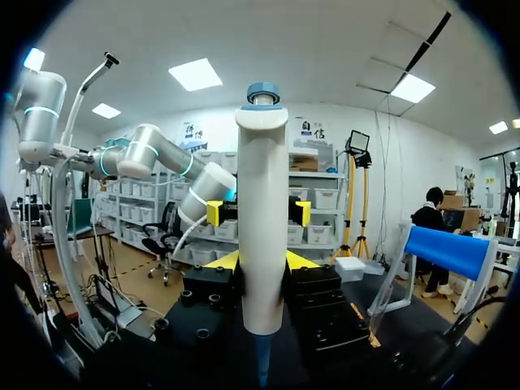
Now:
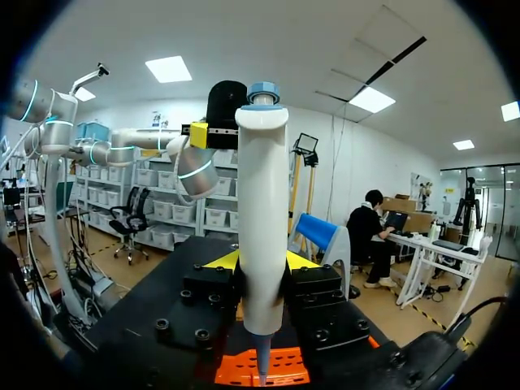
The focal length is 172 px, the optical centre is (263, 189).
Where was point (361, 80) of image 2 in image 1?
[400, 67]
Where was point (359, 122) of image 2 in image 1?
[401, 115]
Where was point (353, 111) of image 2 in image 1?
[395, 104]
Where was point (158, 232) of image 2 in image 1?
[199, 250]
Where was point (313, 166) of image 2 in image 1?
[366, 167]
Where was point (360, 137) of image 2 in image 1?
[405, 132]
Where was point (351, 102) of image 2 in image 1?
[393, 94]
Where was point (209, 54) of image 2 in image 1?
[237, 52]
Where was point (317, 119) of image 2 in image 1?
[360, 116]
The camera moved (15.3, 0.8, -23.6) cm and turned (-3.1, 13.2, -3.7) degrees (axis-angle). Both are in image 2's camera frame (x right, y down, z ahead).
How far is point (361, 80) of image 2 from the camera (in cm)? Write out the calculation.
Match in image 1: (400, 67)
Lens distortion: too large to triangulate
Depth by eye ≈ 163.9 cm
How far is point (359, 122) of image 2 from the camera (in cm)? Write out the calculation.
Match in image 1: (401, 115)
Lens distortion: too large to triangulate
Depth by eye ≈ 286.8 cm
